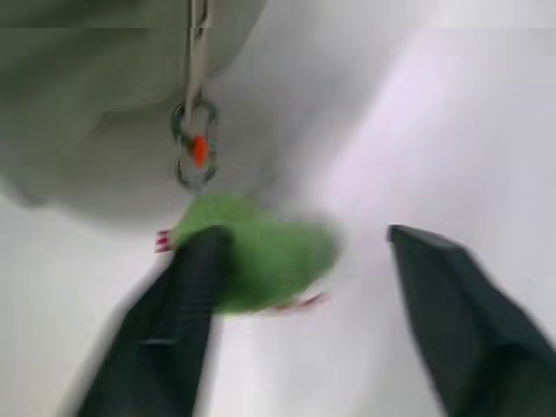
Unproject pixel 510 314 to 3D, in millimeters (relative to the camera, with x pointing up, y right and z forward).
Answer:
(-20, 44, 63)

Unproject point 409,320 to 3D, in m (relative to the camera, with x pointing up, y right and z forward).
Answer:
(-0.029, 0.035, 0.088)

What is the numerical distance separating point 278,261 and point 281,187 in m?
0.07

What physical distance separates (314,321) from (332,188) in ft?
0.23

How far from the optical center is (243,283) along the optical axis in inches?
3.79

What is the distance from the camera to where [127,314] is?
0.220ft

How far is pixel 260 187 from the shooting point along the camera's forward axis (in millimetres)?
165

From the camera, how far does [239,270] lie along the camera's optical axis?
9.6cm

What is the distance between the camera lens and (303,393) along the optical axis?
0.13m

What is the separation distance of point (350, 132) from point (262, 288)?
11.8cm

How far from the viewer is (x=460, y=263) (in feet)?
0.24

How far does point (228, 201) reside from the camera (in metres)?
0.12

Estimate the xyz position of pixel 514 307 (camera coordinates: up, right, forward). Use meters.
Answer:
(-0.019, 0.046, 0.065)

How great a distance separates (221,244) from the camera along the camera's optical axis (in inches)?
3.42

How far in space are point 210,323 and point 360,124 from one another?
0.15 metres

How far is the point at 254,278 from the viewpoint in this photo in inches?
3.89
